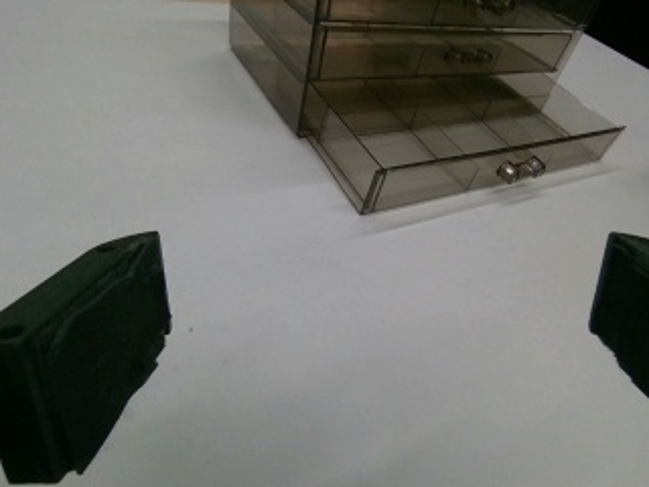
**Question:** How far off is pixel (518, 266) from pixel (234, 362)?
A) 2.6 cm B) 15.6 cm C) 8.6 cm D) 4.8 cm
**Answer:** B) 15.6 cm

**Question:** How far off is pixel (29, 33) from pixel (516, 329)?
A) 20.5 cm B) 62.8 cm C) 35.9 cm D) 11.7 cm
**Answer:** C) 35.9 cm

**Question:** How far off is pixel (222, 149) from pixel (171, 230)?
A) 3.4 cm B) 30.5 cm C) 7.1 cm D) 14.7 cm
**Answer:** C) 7.1 cm

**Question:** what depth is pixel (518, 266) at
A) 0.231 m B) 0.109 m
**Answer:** A) 0.231 m

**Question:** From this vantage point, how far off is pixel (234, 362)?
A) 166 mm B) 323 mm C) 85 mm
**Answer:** A) 166 mm

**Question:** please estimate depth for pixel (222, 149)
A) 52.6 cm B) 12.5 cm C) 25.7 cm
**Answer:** C) 25.7 cm

